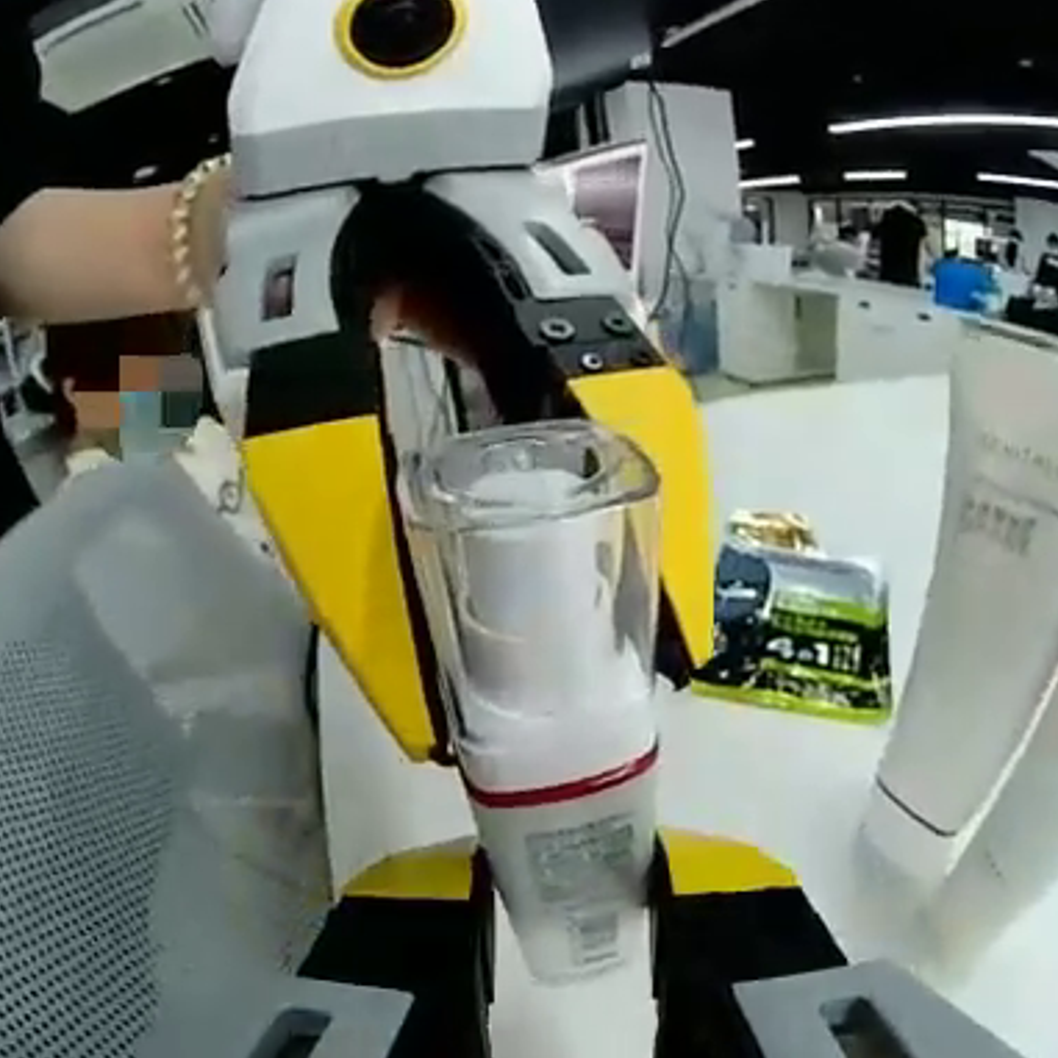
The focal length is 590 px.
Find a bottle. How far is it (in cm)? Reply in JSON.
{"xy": [534, 517], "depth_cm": 5.9}
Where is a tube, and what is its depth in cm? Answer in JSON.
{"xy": [1053, 434], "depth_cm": 10.3}
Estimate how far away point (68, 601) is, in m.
0.200
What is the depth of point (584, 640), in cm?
6.5
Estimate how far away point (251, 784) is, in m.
0.249
